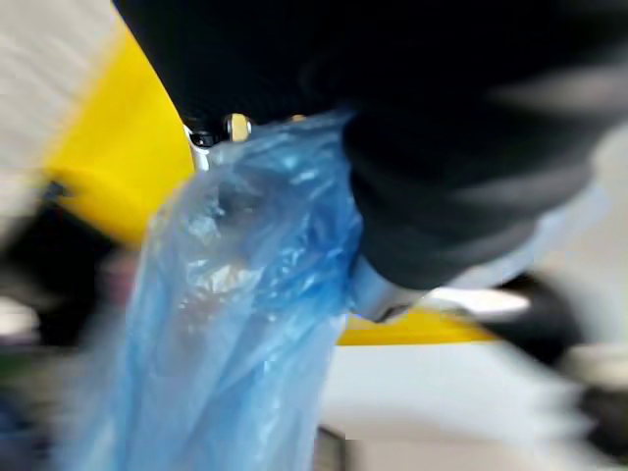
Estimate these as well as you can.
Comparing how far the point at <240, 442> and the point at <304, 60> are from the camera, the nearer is the point at <304, 60>.
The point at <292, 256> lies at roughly 9.6 centimeters from the camera.
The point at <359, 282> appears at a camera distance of 9.6 centimeters.
